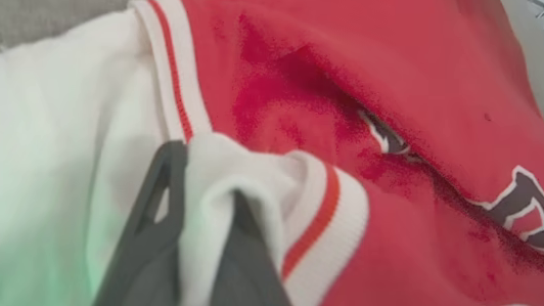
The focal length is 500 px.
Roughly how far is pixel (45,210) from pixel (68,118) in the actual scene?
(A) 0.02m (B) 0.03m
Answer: A
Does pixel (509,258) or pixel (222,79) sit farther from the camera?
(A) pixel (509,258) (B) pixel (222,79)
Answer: A
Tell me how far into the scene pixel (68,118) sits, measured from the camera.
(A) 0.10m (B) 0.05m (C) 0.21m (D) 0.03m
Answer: A
